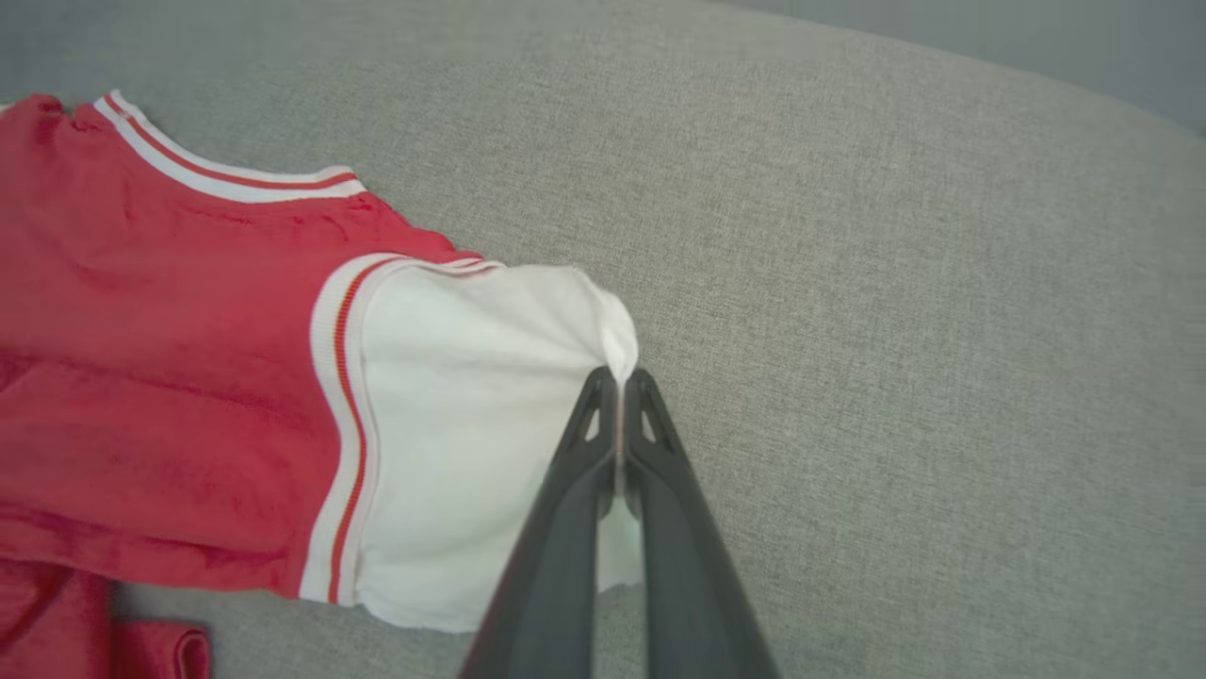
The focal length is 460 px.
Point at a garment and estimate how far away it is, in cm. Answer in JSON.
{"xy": [290, 378], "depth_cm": 15.0}
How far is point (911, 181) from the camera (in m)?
0.20
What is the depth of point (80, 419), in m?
0.16
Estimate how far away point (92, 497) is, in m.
0.15
